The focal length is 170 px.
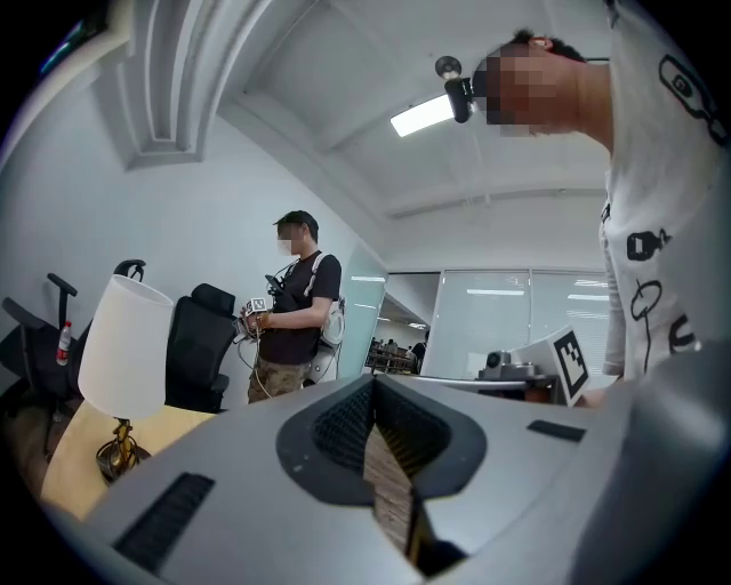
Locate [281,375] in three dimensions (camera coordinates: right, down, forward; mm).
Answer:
(-413, 398, 723)

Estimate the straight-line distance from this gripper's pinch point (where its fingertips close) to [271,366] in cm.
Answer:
84.8

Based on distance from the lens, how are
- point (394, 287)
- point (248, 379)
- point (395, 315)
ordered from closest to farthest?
point (248, 379), point (394, 287), point (395, 315)

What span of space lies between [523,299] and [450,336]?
924 millimetres

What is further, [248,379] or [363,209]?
[363,209]

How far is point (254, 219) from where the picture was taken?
4.256 feet

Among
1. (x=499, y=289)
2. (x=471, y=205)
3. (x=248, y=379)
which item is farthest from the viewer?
(x=471, y=205)

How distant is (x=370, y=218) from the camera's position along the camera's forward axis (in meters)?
2.62

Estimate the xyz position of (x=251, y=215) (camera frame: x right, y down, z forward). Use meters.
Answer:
(-1.025, -0.673, 1.277)

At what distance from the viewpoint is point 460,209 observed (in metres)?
2.34

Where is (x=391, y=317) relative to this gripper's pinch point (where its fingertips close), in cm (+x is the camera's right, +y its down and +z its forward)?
(52.2, 53.7, 385.3)

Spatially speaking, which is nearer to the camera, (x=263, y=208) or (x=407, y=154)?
(x=263, y=208)

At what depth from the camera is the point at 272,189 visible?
1.39 m

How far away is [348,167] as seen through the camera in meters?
2.14

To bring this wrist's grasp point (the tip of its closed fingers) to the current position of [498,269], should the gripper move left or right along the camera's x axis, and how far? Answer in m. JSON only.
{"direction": "right", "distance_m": 1.540}

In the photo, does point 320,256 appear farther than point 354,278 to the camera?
No

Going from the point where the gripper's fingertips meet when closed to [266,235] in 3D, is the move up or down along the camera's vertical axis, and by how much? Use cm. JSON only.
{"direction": "up", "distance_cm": 56.2}

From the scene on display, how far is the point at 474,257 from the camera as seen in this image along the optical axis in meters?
2.02

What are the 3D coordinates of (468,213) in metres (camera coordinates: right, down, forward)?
(1.505, -1.183, 2.246)

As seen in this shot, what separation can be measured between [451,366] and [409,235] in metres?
2.05

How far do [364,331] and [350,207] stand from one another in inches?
70.11

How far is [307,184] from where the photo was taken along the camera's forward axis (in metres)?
1.71

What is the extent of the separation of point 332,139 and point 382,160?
693mm

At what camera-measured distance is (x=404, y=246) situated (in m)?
2.73

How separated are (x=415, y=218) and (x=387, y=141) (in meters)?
1.37

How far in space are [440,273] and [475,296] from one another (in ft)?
1.90

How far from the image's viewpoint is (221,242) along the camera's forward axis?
3.636 ft
